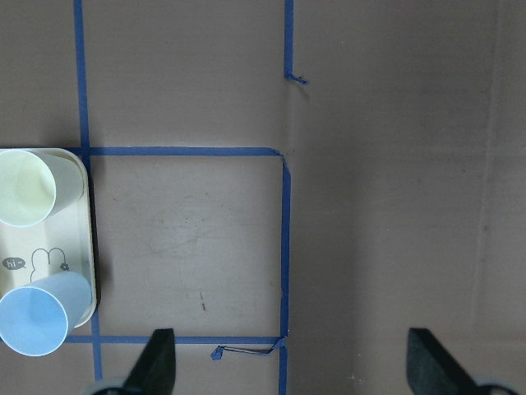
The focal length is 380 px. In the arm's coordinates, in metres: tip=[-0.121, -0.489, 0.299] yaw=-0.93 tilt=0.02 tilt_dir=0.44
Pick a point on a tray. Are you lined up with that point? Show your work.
Tray: at (46, 248)
Going straight down, the gripper lands at: (276, 223)
Error right in the image ≈ -0.286 m
Error up in the image ≈ -0.025 m
Image right, in the arm's axes = (cos(yaw), sin(yaw)) = (cos(-0.93), sin(-0.93)) = (0.598, -0.802)
Image up, in the arm's axes = (-sin(yaw), cos(yaw)) = (0.802, 0.598)
Move = error right × image right + error up × image up = -0.286 × (0.598, -0.802) + (-0.025) × (0.802, 0.598) = (-0.191, 0.214) m
New position = tip + move = (-0.121, -0.489) + (-0.191, 0.214) = (-0.312, -0.275) m
Length of the move = √((-0.191)² + 0.214²) = 0.287 m
Lined up (within 0.02 m)? 0.287 ≥ 0.02, so no
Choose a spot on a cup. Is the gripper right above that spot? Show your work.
Cup: at (41, 312)
Going straight down, the gripper lands at: (276, 223)
Error right in the image ≈ -0.281 m
Error up in the image ≈ -0.096 m
Image right, in the arm's axes = (cos(yaw), sin(yaw)) = (cos(-0.93), sin(-0.93)) = (0.598, -0.802)
Image up, in the arm's axes = (-sin(yaw), cos(yaw)) = (0.802, 0.598)
Move = error right × image right + error up × image up = -0.281 × (0.598, -0.802) + (-0.096) × (0.802, 0.598) = (-0.245, 0.168) m
New position = tip + move = (-0.121, -0.489) + (-0.245, 0.168) = (-0.366, -0.321) m
Length of the move = √((-0.245)² + 0.168²) = 0.297 m
Lined up (within 0.02 m)? 0.297 ≥ 0.02, so no
